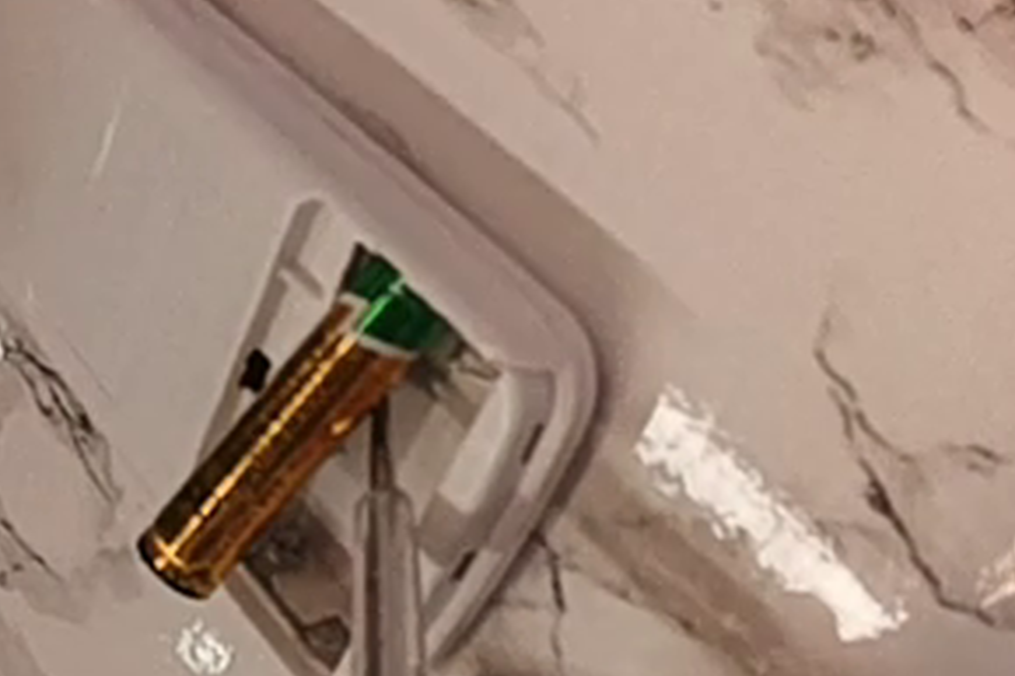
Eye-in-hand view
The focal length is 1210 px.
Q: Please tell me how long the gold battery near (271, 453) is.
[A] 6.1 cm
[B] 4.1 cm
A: [B]
